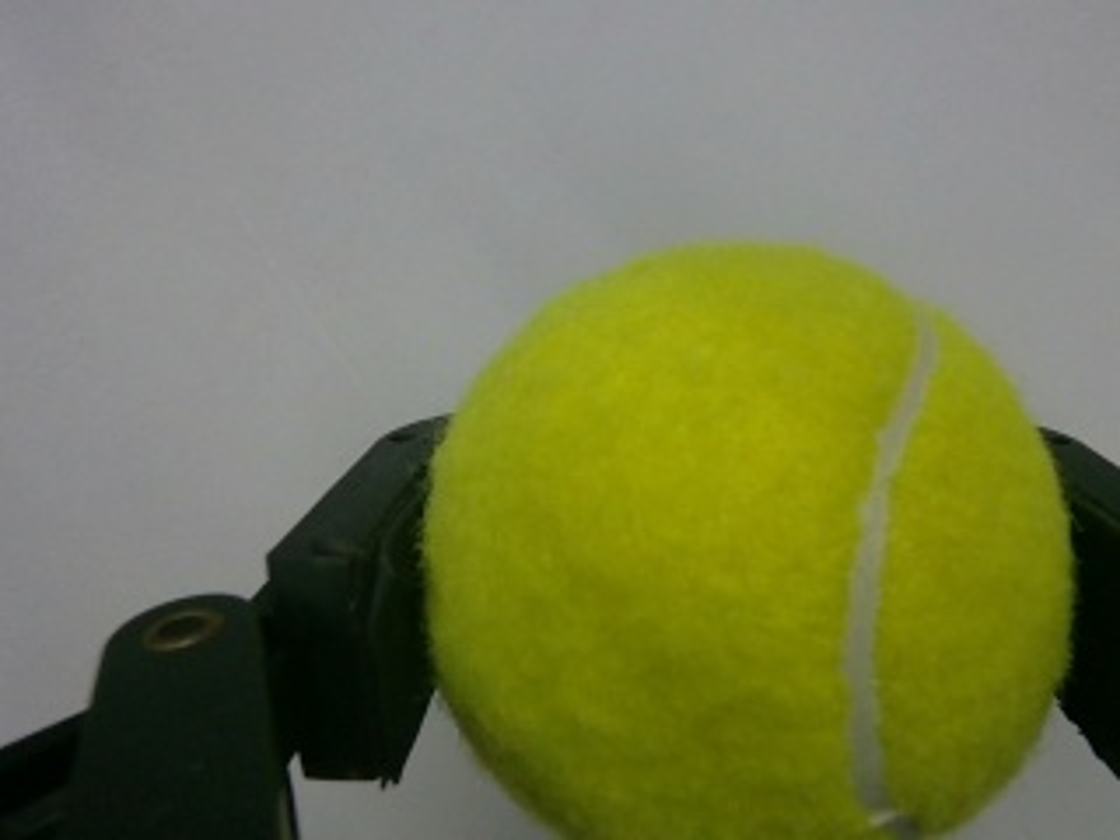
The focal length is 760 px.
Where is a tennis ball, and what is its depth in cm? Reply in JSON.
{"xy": [747, 533], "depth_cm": 5.5}
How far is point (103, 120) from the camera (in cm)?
18.0
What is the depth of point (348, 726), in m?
0.069
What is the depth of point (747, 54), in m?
0.189
